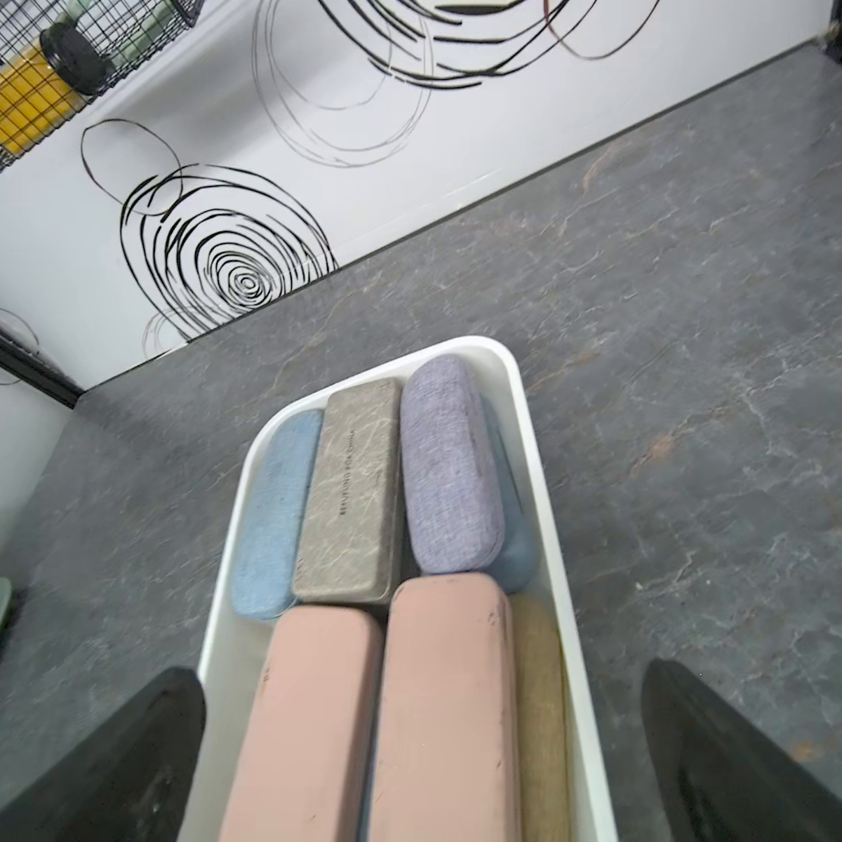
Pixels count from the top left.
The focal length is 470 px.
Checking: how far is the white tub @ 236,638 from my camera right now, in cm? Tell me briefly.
Measured from the camera, the white tub @ 236,638 is 34.0 centimeters away.
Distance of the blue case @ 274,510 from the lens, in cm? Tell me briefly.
Looking through the camera, the blue case @ 274,510 is about 35.4 centimeters away.
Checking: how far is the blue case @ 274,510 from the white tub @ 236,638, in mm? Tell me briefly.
The real-world distance between the blue case @ 274,510 and the white tub @ 236,638 is approximately 88 millimeters.
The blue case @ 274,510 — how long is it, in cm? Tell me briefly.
The object referred to as the blue case @ 274,510 is roughly 15.4 centimeters long.
